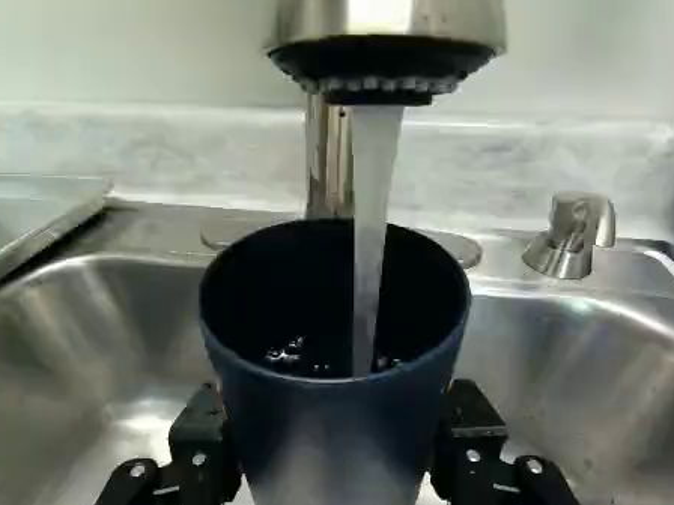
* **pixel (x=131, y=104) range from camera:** 0.411 meters.
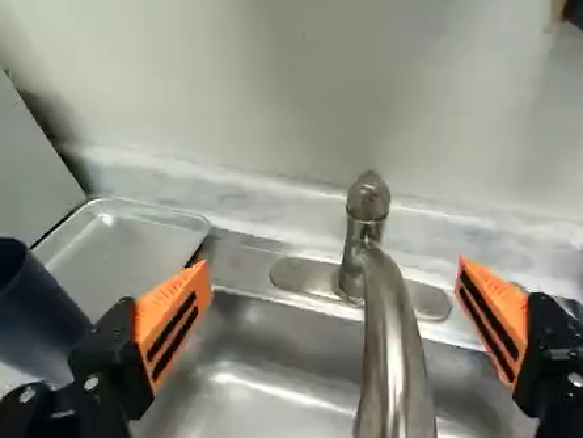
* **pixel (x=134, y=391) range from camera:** 0.128 meters.
